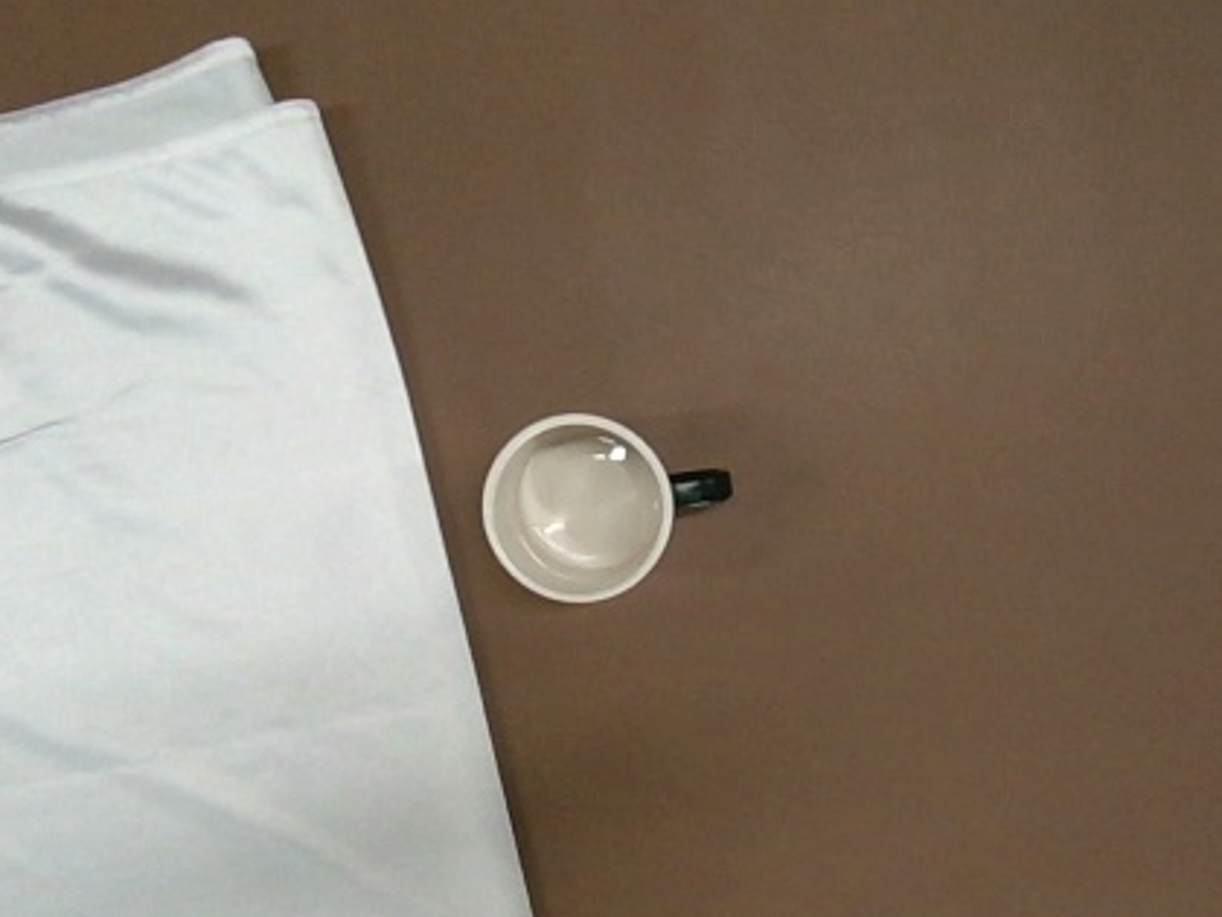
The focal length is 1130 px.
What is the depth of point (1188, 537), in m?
0.662
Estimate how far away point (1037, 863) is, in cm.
69.5
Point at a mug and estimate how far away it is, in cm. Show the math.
Location: (583, 502)
Edges: (509, 571), (645, 444)
Span in the image = √((645 - 509)² + (571 - 444)²) = 186 px
True span ≈ 10.4 cm
Depth = focal length · true span / span in the image = 1130 · 10.4 / 186 = 63.2 cm
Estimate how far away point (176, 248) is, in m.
0.621
